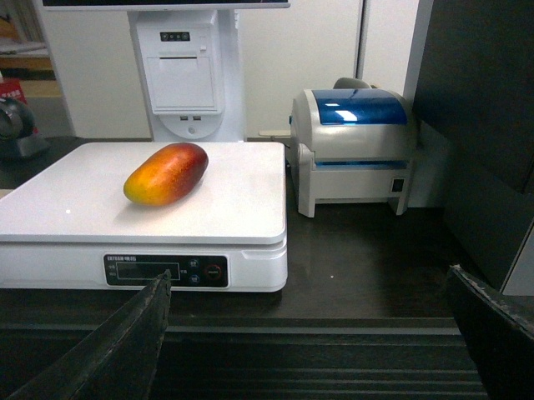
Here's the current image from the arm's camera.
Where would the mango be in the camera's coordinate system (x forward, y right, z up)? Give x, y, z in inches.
14.8, -4.4, 1.5
